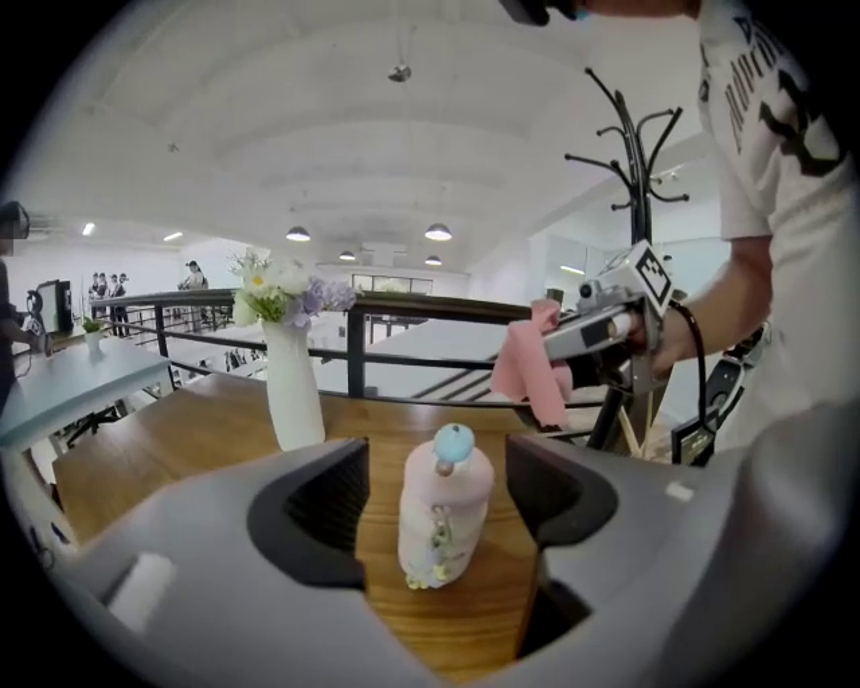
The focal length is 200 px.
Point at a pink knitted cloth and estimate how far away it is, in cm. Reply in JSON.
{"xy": [524, 374], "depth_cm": 18.1}
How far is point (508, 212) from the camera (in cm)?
288.9
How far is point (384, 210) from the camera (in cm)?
412.4
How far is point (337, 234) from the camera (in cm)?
513.2
